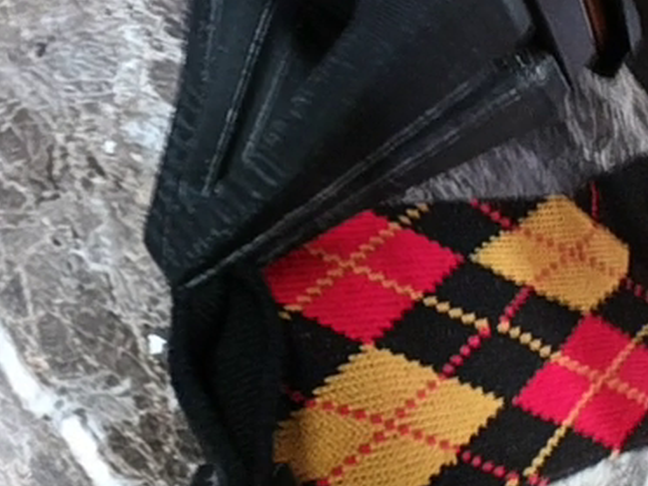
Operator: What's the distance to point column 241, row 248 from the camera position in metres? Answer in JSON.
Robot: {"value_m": 0.104}
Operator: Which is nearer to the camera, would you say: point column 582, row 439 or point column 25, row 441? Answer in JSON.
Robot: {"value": "point column 25, row 441"}
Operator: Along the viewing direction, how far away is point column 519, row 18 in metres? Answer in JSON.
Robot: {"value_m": 0.076}
